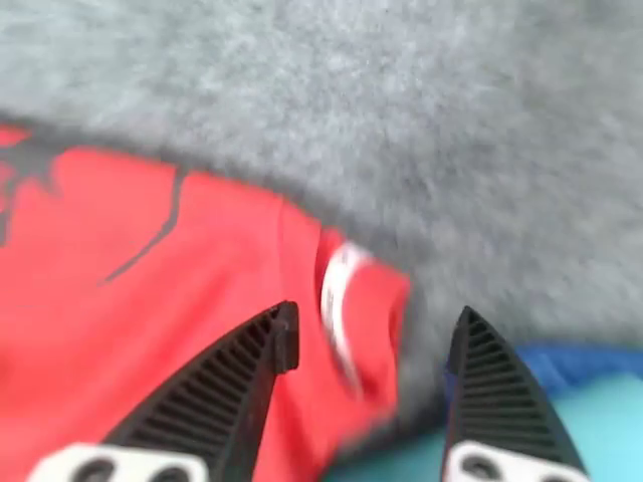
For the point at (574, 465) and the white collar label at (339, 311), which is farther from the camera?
I think the white collar label at (339, 311).
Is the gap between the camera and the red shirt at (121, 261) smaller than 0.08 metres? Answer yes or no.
No.
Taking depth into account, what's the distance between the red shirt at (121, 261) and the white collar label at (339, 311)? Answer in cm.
Straight line: 8.4 centimetres.
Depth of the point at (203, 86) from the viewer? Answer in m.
I'd estimate 0.163 metres.
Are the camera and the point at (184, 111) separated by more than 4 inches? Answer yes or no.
Yes.
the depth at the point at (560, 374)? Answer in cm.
About 18.0 centimetres from the camera.
